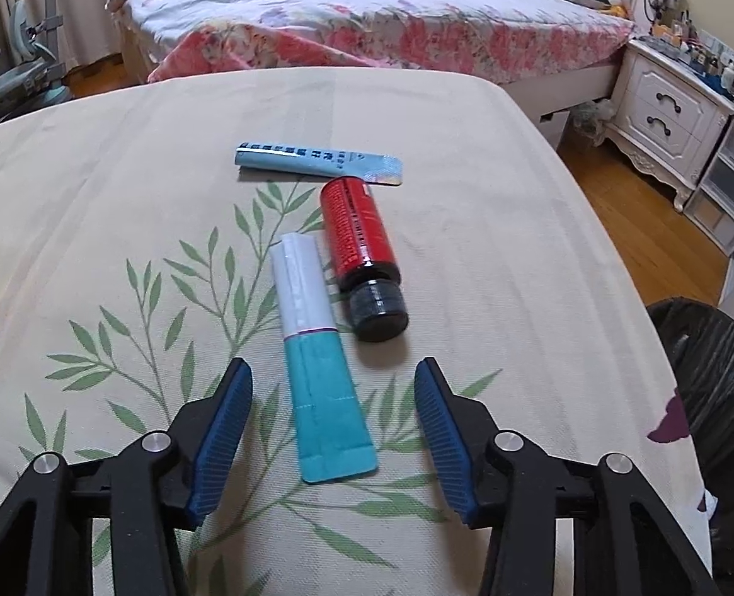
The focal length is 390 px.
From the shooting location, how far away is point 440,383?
0.107 metres

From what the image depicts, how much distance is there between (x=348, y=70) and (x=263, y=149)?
0.504 ft

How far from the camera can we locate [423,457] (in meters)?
0.116

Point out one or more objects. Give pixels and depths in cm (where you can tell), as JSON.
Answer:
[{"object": "red bottle", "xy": [359, 243], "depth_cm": 14.1}, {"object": "flat blue packet", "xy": [318, 159], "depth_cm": 19.2}, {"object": "white nightstand", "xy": [668, 117]}, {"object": "black-lined trash bin", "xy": [724, 432]}]

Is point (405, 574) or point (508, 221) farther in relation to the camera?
point (508, 221)

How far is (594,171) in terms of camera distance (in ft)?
4.385

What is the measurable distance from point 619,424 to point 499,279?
81mm

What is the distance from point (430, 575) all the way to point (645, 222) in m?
1.556

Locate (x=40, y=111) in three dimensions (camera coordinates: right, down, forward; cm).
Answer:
(-33.8, -18.9, 26.1)

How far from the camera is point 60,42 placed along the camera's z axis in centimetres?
148.3

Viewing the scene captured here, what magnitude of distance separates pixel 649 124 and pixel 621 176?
0.271 m

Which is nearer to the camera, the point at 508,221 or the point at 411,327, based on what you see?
the point at 411,327

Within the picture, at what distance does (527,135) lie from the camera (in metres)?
0.238

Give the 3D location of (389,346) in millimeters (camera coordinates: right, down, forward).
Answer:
(8, 17, 139)

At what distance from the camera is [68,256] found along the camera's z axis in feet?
0.506

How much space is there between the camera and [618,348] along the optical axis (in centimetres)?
14.1

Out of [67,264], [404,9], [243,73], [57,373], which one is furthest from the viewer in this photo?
[404,9]

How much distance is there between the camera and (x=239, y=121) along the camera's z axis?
0.230 meters
